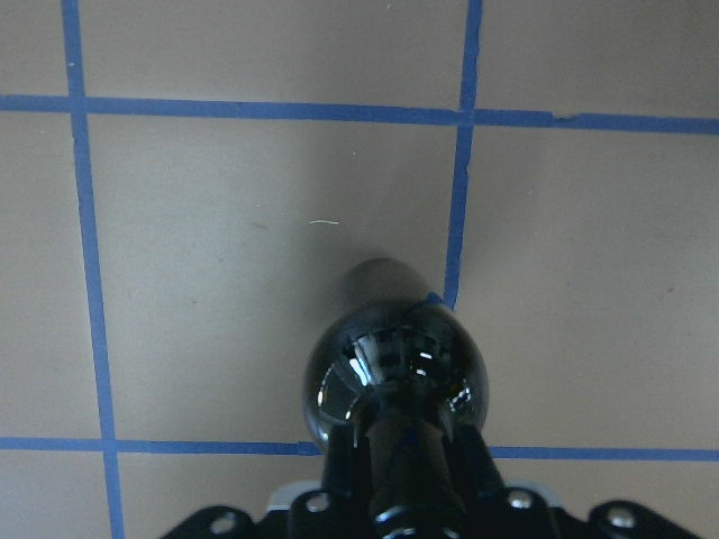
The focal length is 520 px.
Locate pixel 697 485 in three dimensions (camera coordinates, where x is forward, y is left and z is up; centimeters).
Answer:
(39.8, -25.7, -16.8)

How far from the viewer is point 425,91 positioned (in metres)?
0.322

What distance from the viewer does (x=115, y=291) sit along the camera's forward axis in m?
0.352

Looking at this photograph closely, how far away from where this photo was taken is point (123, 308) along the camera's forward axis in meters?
0.355

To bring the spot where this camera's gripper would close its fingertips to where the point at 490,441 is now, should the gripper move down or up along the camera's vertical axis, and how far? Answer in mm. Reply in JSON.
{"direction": "down", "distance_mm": 70}

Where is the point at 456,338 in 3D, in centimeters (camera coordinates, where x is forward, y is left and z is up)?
(20.9, -3.7, -2.8)

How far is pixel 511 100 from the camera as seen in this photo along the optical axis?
32.4 centimetres

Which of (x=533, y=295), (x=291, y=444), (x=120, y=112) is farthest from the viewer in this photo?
(x=291, y=444)

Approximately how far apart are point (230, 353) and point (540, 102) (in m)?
0.264

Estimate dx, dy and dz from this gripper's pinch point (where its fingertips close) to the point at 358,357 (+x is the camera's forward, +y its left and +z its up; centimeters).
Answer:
(3.7, 1.4, 2.5)

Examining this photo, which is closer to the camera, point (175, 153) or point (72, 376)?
point (175, 153)

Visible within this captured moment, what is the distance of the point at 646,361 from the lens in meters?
0.371

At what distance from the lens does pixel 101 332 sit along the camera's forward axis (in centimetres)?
35.9

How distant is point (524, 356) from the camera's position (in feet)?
1.209

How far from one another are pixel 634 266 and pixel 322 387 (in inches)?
10.05

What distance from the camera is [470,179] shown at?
1.103 ft

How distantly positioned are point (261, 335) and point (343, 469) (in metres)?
0.240

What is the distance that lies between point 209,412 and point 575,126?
317 millimetres

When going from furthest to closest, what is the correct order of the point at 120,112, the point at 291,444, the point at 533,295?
1. the point at 291,444
2. the point at 533,295
3. the point at 120,112

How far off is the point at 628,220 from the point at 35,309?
405 millimetres

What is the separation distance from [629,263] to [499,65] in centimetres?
15.9

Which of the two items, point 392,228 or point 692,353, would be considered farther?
point 692,353

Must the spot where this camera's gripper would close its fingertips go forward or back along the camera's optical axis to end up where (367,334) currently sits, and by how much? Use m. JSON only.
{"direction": "forward", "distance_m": 0.042}

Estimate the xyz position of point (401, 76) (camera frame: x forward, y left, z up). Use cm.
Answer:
(31.9, -2.3, 11.8)

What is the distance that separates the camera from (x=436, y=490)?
0.124 metres

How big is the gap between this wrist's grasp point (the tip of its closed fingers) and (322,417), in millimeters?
47

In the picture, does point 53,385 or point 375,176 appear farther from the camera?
point 53,385
